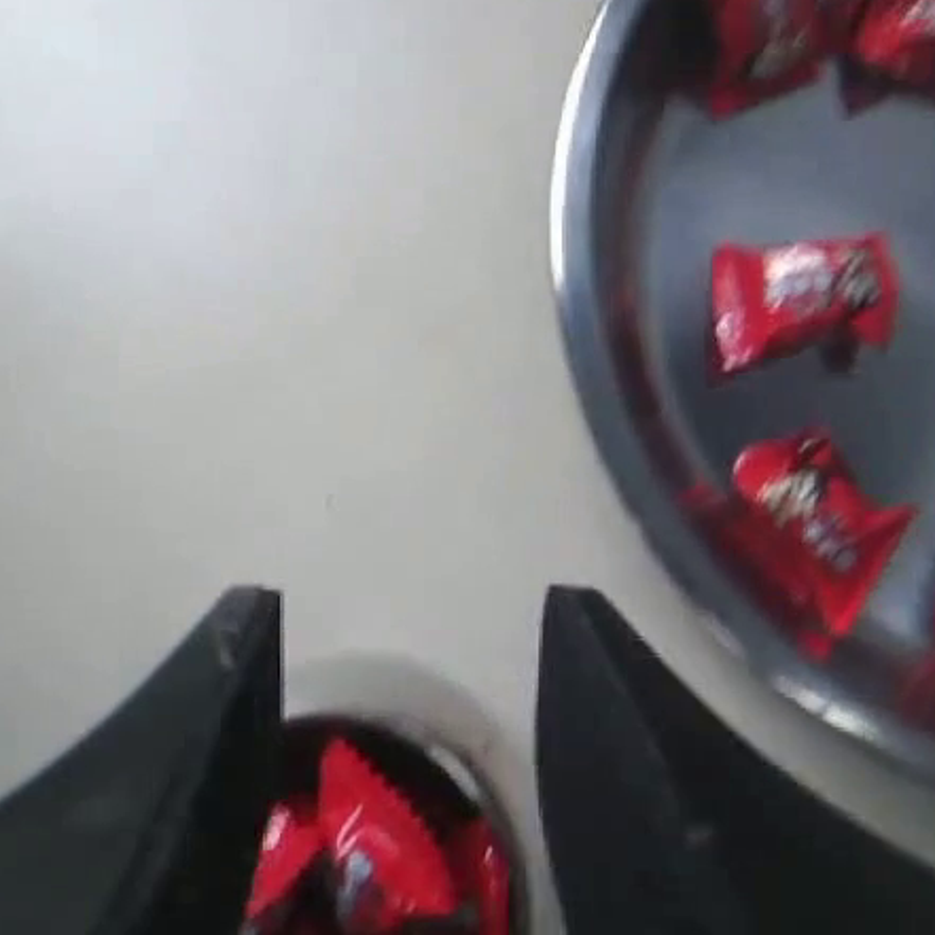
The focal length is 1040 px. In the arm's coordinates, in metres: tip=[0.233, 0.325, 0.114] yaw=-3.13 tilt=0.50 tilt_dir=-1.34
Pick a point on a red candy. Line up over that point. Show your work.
Red candy: at (794, 297)
Spot straight below the gripper: (472, 589)
Offset right in the picture ≈ 0.073 m
Offset up in the picture ≈ 0.067 m
Picture right, in the arm's axes = (cos(yaw), sin(yaw)) = (cos(-3.13), sin(-3.13)) = (-1.000, -0.012)
Picture up, in the arm's axes = (-sin(yaw), cos(yaw)) = (0.012, -1.000)
Move = offset right · picture right + offset up · picture up = 0.073 · (-1.000, -0.012) + 0.067 · (0.012, -1.000) = (-0.072, -0.068) m
Target = tip + move = (0.233, 0.325) + (-0.072, -0.068) = (0.161, 0.257) m
Distance to move = √((-0.072)² + (-0.068)²) = 0.099 m
Lined up before moving (within 0.02 m)? 0.099 ≥ 0.02, so no
